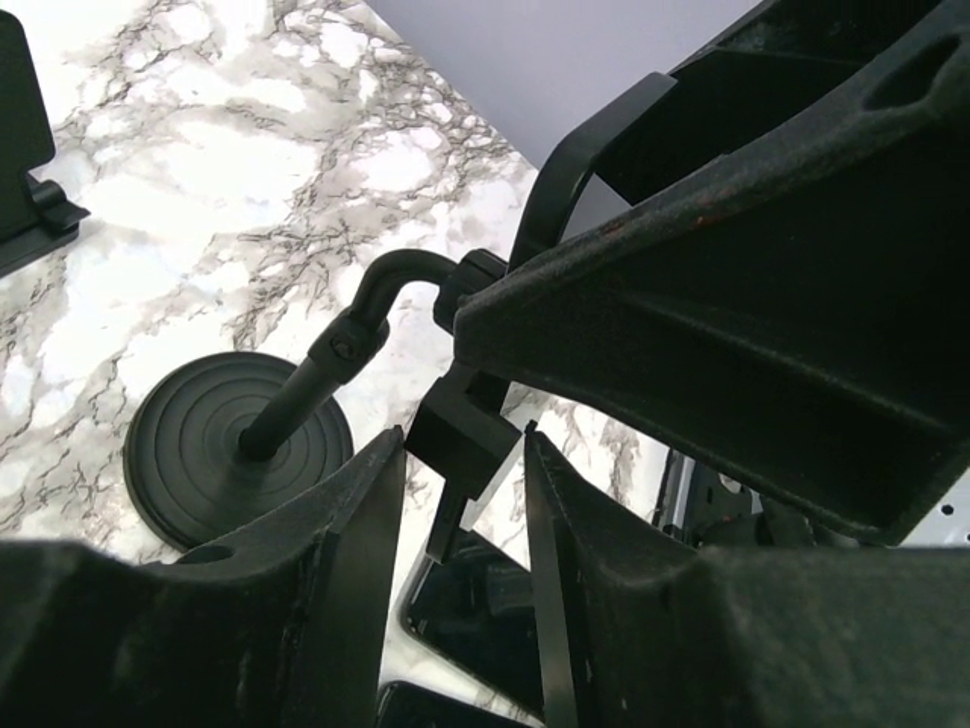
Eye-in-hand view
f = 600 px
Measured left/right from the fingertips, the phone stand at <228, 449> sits 4.9 inches to the left.
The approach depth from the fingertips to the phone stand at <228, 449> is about 3.1 inches.
